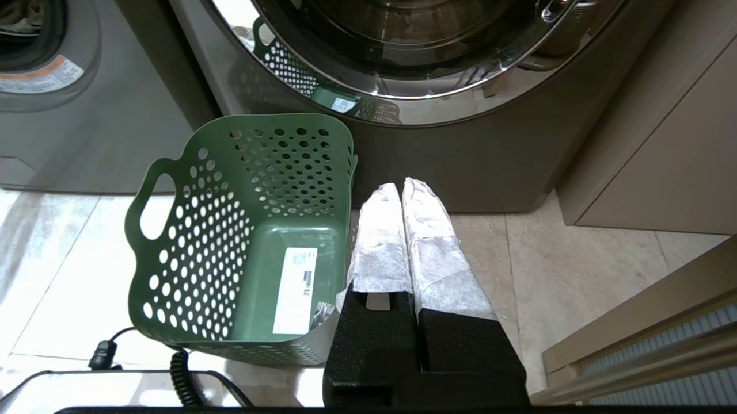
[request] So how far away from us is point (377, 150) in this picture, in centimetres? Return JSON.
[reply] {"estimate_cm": 69.3}
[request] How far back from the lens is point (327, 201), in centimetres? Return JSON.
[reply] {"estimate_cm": 80.9}
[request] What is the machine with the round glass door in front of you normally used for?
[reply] It is normally used for washing or drying clothes.
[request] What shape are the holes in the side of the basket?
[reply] The holes are round.
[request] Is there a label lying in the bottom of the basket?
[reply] Yes, there is a white label in the bottom of the basket.
